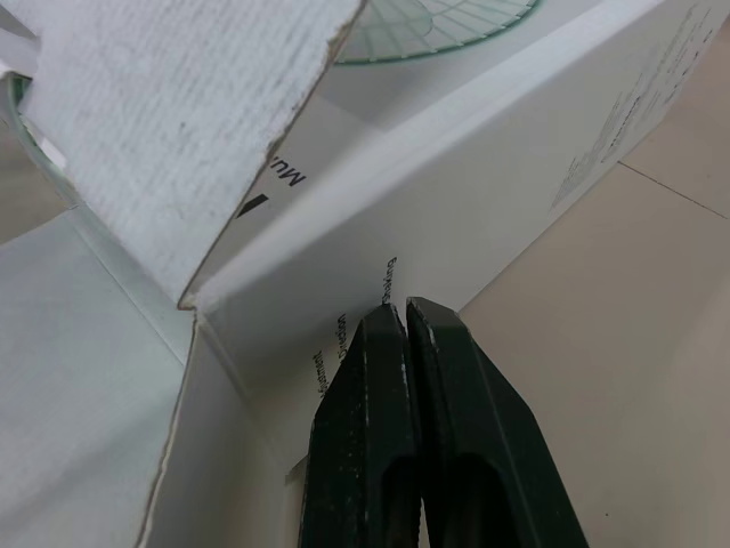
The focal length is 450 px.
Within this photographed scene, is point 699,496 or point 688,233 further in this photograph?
point 688,233

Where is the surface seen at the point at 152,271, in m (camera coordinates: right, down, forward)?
(-0.030, -0.001, 0.063)

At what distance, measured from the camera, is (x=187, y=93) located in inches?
2.43

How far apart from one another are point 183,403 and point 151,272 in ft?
0.065

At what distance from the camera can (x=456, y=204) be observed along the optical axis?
94 millimetres

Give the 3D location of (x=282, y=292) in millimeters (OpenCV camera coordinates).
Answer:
(-13, 3, 71)

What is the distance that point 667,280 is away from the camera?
159 millimetres

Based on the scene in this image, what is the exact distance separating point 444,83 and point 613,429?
106 millimetres

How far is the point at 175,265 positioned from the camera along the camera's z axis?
0.062 m

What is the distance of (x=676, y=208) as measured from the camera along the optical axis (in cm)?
18.1

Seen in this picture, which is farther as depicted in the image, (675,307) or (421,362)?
(675,307)

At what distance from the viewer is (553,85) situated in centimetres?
9.7

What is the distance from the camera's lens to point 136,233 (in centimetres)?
6.5

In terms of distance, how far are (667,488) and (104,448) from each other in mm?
152

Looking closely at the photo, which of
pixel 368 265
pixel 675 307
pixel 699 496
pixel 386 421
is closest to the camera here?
pixel 386 421

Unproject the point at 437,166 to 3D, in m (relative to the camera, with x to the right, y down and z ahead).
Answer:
(0.013, -0.020, 0.081)

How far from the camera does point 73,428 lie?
12.4cm

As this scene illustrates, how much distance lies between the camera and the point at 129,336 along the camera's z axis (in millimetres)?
135

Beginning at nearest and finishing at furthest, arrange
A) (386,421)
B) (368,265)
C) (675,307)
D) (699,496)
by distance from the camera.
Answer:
(386,421)
(368,265)
(699,496)
(675,307)

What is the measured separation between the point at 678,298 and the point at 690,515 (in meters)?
0.072

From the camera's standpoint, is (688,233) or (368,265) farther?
(688,233)

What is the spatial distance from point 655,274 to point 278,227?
0.492 feet

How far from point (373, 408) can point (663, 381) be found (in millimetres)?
117
